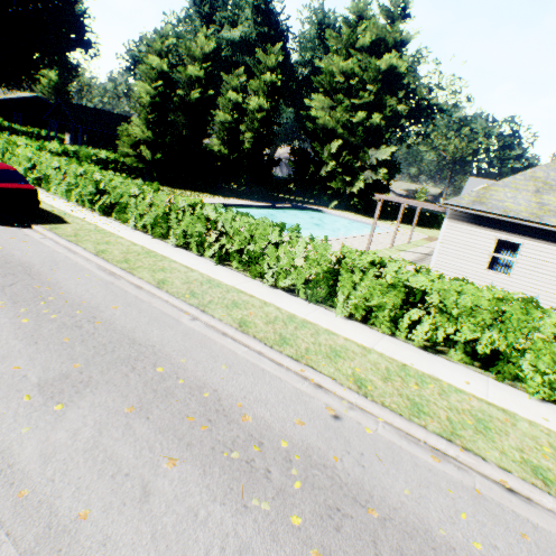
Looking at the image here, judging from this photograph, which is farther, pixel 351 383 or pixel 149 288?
pixel 149 288

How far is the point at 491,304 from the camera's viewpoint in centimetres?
781

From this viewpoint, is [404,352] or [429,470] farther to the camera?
[404,352]

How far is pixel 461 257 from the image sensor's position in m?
16.2

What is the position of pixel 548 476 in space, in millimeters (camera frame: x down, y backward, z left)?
(2731, -5344, -3752)

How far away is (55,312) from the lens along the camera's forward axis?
6.77m

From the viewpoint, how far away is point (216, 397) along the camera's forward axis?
5.51 meters

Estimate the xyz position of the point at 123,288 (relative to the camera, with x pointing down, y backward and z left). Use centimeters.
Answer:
(22, -848, 368)

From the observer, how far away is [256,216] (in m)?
31.5

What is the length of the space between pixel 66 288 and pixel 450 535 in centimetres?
789

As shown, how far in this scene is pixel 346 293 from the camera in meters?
9.26

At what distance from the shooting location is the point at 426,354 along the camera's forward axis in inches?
330

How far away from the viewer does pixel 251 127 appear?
39332 mm

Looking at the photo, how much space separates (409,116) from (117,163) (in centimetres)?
3408

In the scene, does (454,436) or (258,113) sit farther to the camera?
(258,113)

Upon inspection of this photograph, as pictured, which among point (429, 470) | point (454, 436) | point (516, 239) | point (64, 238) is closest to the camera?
point (429, 470)

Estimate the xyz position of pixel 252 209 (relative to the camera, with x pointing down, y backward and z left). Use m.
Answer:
(-6.10, -30.71, 2.23)

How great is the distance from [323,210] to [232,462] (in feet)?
121

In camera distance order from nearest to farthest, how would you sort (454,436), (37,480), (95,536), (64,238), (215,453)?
(95,536)
(37,480)
(215,453)
(454,436)
(64,238)

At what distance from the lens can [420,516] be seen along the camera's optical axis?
172 inches

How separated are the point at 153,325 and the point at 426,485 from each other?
17.1 ft

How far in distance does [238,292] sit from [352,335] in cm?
313

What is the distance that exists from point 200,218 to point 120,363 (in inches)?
268
